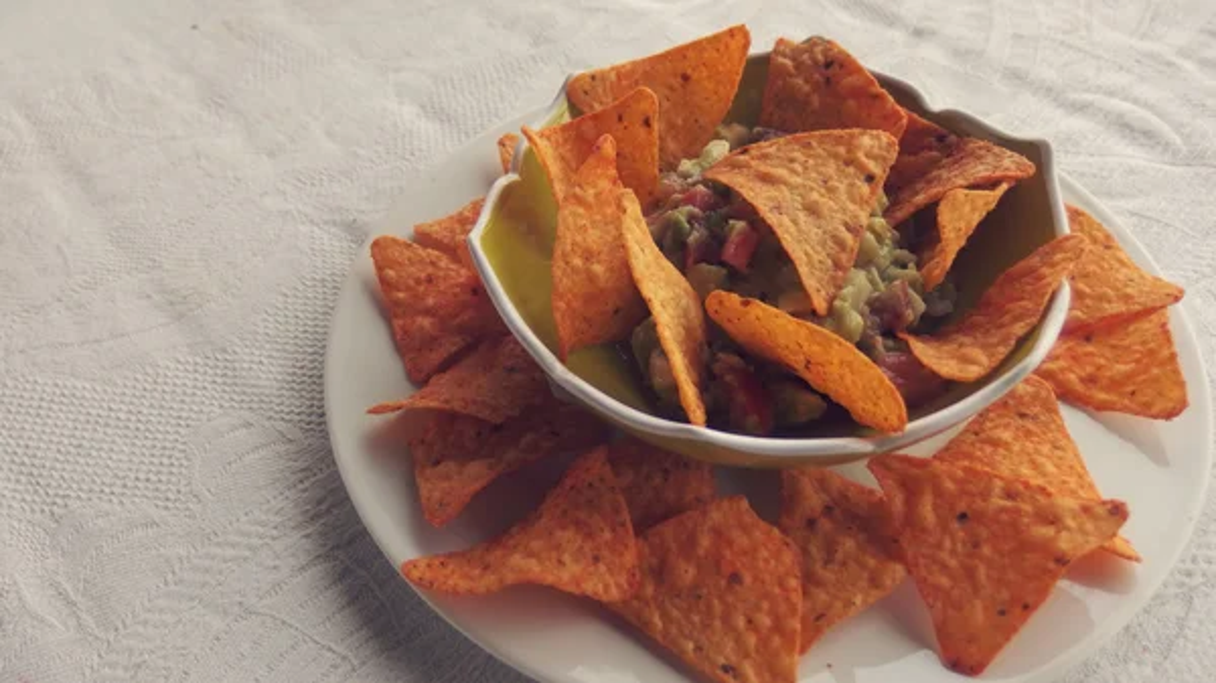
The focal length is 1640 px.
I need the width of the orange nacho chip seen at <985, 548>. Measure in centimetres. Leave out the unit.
4.6
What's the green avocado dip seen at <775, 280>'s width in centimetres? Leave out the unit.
8.4
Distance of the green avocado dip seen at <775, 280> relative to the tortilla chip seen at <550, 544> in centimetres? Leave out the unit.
8.8
